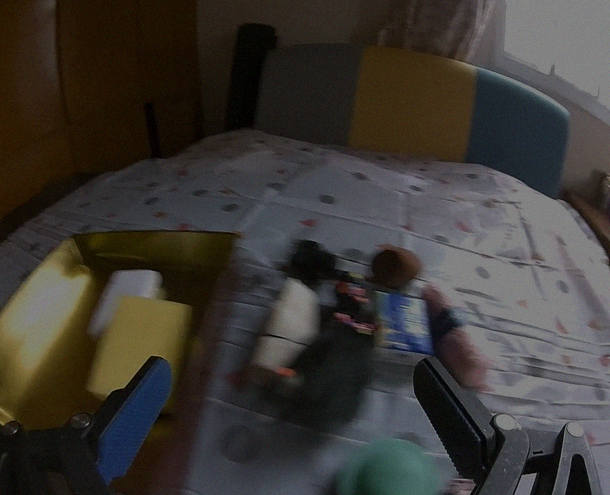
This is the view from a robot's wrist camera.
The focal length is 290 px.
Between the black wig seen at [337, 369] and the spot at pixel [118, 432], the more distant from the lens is the black wig seen at [337, 369].
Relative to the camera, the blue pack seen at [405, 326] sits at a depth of 259 mm.
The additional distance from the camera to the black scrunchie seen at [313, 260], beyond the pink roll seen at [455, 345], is 74 mm.
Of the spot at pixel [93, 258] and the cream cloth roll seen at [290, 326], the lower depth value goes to the cream cloth roll seen at [290, 326].
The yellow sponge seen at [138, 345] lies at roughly 198 mm from the camera.
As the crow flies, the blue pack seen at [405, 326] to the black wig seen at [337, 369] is 104 mm.
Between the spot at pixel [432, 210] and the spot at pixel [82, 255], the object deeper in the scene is the spot at pixel [432, 210].
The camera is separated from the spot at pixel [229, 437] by 183 mm.
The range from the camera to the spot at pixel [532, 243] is 419 mm.
